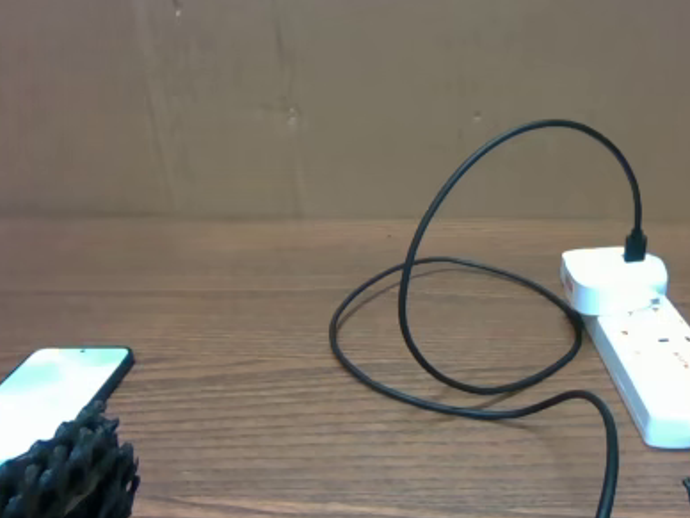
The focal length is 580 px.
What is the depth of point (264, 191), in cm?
62.8
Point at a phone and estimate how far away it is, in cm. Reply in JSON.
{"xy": [63, 378], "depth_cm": 38.6}
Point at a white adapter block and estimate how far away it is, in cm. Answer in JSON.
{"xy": [612, 283], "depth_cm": 39.7}
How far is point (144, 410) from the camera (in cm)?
37.0
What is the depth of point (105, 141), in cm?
61.6
